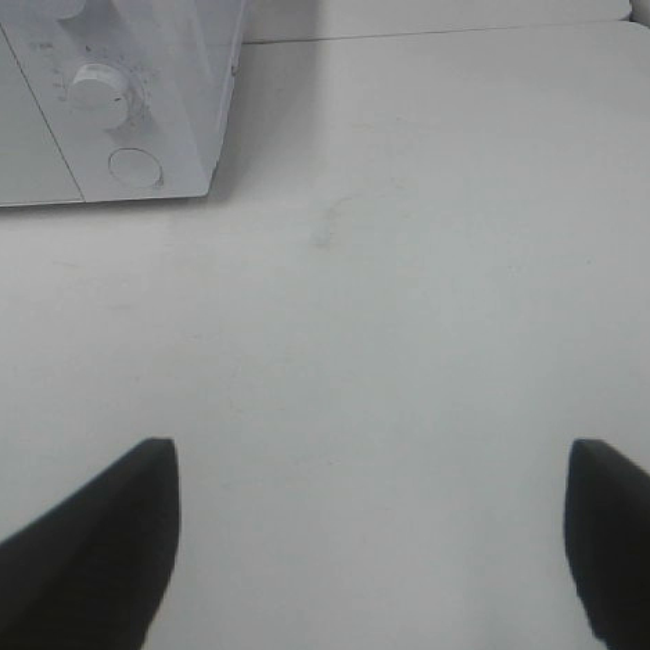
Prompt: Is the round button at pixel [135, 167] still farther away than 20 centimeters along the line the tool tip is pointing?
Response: yes

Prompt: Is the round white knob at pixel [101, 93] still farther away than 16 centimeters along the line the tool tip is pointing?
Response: yes

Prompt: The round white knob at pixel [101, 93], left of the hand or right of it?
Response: left

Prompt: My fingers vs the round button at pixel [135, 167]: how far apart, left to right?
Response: left: 16.2 centimeters

